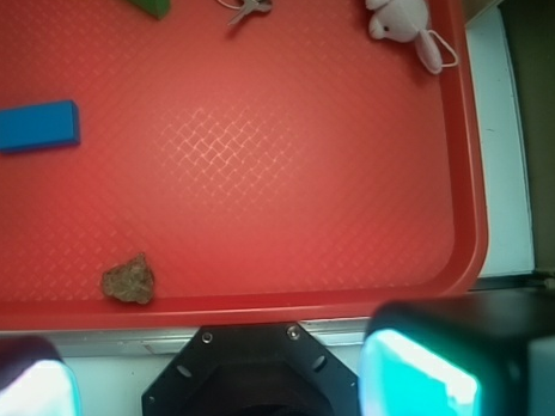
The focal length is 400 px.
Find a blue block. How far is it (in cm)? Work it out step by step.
Pixel: (37, 126)
Opposite edges: (33, 105), (38, 148)
Size in the image = √((38 - 33)² + (148 - 105)²) = 43 px
Real size ≈ 3.3 cm
Distance = focal length · real size / size in the image = 400 · 3.3 / 43 = 30.7 cm
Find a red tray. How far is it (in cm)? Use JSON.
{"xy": [218, 286], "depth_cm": 28.8}
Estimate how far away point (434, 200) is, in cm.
29.7
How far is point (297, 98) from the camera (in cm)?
30.1
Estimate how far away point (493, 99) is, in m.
0.308
